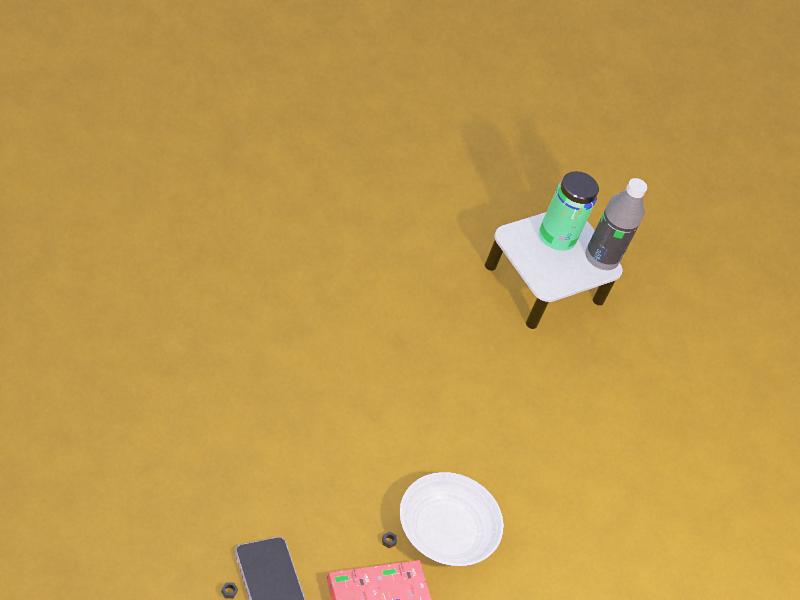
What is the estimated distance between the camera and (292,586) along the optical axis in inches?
78.82

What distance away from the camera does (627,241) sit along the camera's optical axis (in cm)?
234.9

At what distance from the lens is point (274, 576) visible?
200.6 cm

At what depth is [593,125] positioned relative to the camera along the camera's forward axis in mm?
2745

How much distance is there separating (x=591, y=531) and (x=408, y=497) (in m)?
0.287

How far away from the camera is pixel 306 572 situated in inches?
79.90

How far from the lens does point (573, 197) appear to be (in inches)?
90.76

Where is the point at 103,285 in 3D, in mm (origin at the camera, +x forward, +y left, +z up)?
(2263, 460, 23)

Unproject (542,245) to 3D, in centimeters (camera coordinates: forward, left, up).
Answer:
(240.3, -23.5, 9.0)

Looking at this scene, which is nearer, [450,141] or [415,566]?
[415,566]

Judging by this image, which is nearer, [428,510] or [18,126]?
[428,510]

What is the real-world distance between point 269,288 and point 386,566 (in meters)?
0.524

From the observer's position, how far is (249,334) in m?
2.265

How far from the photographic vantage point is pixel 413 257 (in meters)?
2.439

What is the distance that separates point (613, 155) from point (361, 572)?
3.418 feet

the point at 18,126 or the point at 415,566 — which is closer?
the point at 415,566

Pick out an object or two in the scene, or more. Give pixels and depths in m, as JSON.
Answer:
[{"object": "jar", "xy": [569, 210], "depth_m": 2.324}]

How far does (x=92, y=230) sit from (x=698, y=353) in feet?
3.341
